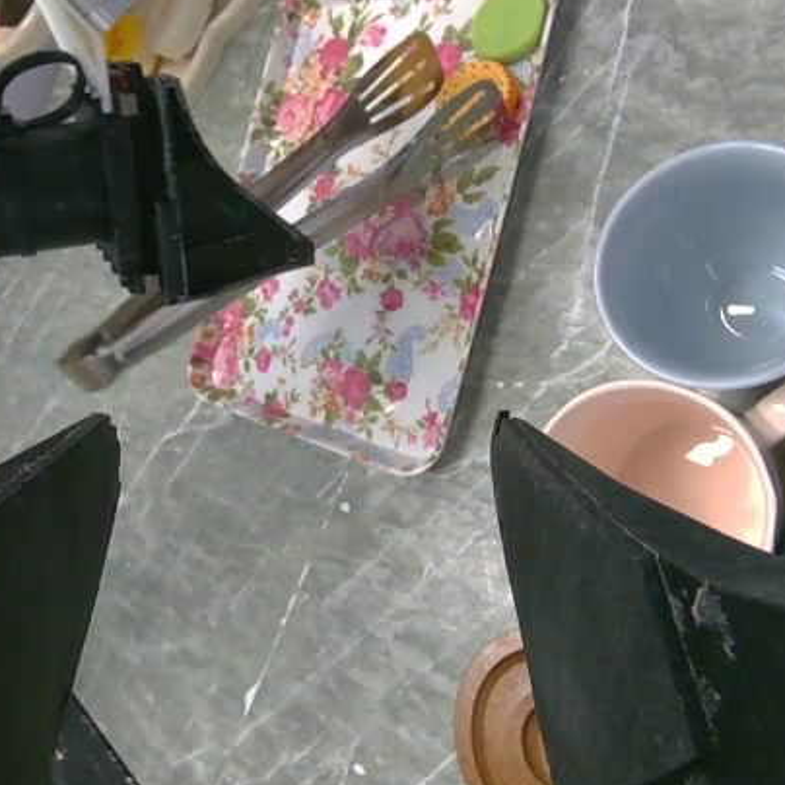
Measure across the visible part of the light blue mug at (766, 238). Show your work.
True size ≈ 8.1 cm
Edge pixels: (747, 386), (778, 145)
Size in the image = √((778 - 747)² + (386 - 145)²) = 243 px
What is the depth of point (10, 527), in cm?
9.9
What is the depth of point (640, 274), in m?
0.288
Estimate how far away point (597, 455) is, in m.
0.317
